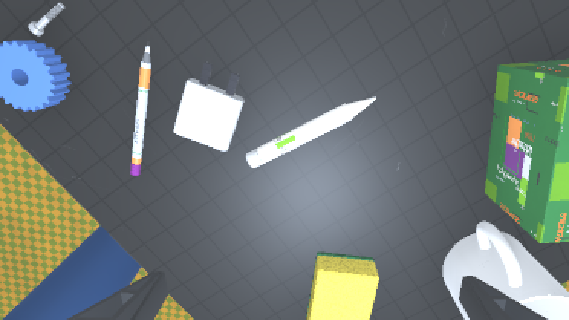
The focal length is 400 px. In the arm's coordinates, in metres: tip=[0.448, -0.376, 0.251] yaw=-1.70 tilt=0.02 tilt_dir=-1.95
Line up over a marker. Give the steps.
Marker: pixel (305, 133)
Where the gripper would land: (308, 125)
Error right in the image ≈ -0.003 m
Error up in the image ≈ -0.007 m
Image right, in the arm's axes = (cos(yaw), sin(yaw)) = (cos(-1.70), sin(-1.70)) = (-0.129, -0.992)
Image up, in the arm's axes = (-sin(yaw), cos(yaw)) = (0.992, -0.129)
Move = error right × image right + error up × image up = -0.003 × (-0.129, -0.992) + (-0.007) × (0.992, -0.129) = (-0.007, 0.004) m
New position = tip + move = (0.448, -0.376) + (-0.007, 0.004) = (0.441, -0.372) m
Length of the move = √((-0.007)² + 0.004²) = 0.008 m
Lined up already (within 0.02 m)? 0.008 < 0.02, so yes
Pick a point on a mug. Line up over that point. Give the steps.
Mug: pixel (522, 288)
Where the gripper would land: (308, 125)
Error right in the image ≈ 0.162 m
Error up in the image ≈ -0.109 m
Image right, in the arm's axes = (cos(yaw), sin(yaw)) = (cos(-1.70), sin(-1.70)) = (-0.129, -0.992)
Image up, in the arm's axes = (-sin(yaw), cos(yaw)) = (0.992, -0.129)
Move = error right × image right + error up × image up = 0.162 × (-0.129, -0.992) + (-0.109) × (0.992, -0.129) = (-0.129, -0.147) m
New position = tip + move = (0.448, -0.376) + (-0.129, -0.147) = (0.319, -0.523) m
Length of the move = √((-0.129)² + (-0.147)²) = 0.196 m
Lined up already (within 0.02 m)? 0.196 ≥ 0.02, so no
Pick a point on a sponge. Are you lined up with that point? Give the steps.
Sponge: pixel (340, 300)
Where the gripper would land: (308, 125)
Error right in the image ≈ 0.029 m
Error up in the image ≈ -0.162 m
Image right, in the arm's axes = (cos(yaw), sin(yaw)) = (cos(-1.70), sin(-1.70)) = (-0.129, -0.992)
Image up, in the arm's axes = (-sin(yaw), cos(yaw)) = (0.992, -0.129)
Move = error right × image right + error up × image up = 0.029 × (-0.129, -0.992) + (-0.162) × (0.992, -0.129) = (-0.164, -0.008) m
New position = tip + move = (0.448, -0.376) + (-0.164, -0.008) = (0.284, -0.384) m
Length of the move = √((-0.164)² + (-0.008)²) = 0.164 m
Lined up (within 0.02 m)? 0.164 ≥ 0.02, so no
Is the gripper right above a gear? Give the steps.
Gear: pixel (37, 68)
Where the gripper would land: (308, 125)
Error right in the image ≈ -0.205 m
Error up in the image ≈ 0.045 m
Image right, in the arm's axes = (cos(yaw), sin(yaw)) = (cos(-1.70), sin(-1.70)) = (-0.129, -0.992)
Image up, in the arm's axes = (-sin(yaw), cos(yaw)) = (0.992, -0.129)
Move = error right × image right + error up × image up = -0.205 × (-0.129, -0.992) + 0.045 × (0.992, -0.129) = (0.071, 0.198) m
New position = tip + move = (0.448, -0.376) + (0.071, 0.198) = (0.519, -0.178) m
Length of the move = √(0.071² + 0.198²) = 0.210 m
Lined up (within 0.02 m)? 0.210 ≥ 0.02, so no
